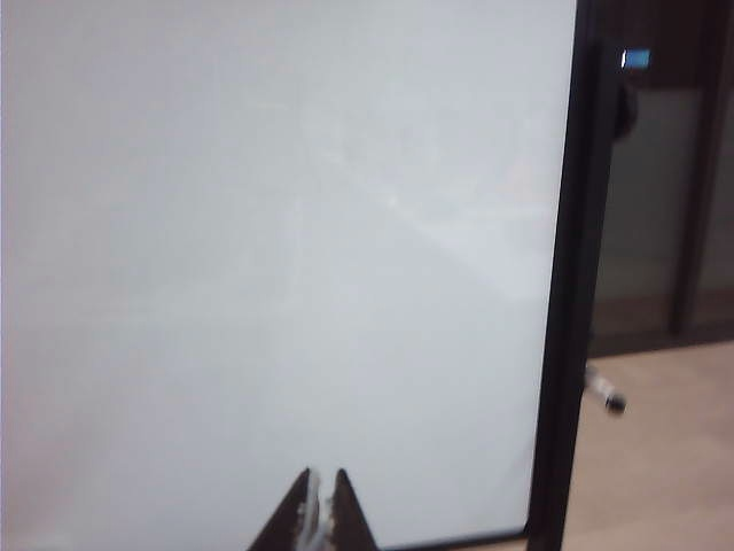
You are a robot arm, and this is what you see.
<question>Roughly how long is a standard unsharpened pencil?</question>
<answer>A standard new pencil is about 19 centimetres long, or roughly 7.5 inches.</answer>
<question>For the spot at pixel column 208, row 524 and the spot at pixel column 709, row 481, which is farther from the camera?</question>
<answer>Of the spot at pixel column 208, row 524 and the spot at pixel column 709, row 481, the one sitting further away is the spot at pixel column 709, row 481.</answer>
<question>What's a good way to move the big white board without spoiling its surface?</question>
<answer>Hold it by its dark frame and move it slowly, keeping anything hard or sharp off the white surface.</answer>
<question>If you stretched a string from the very large glossy white whiteboard located at column 275, row 254 straight to the spot at pixel column 208, row 524, how long would it be? Round it.</question>
<answer>The segment joining the very large glossy white whiteboard located at column 275, row 254 and the spot at pixel column 208, row 524 has a length of 27 cm.</answer>
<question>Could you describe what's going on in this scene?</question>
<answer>A big, blank white panel with a dark frame, which looks like a whiteboard, fills most of the view. To its right are a pale tan floor and dark-framed panels in the background. The tips of a dark gripper poke in at the bottom, and the picture is a bit blurry.</answer>
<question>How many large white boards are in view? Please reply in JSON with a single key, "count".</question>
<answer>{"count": 1}</answer>
<question>I want to know how far the very large glossy white whiteboard located at column 275, row 254 is from the camera. Round it.</question>
<answer>The distance between the lens and the very large glossy white whiteboard located at column 275, row 254 is 44 cm.</answer>
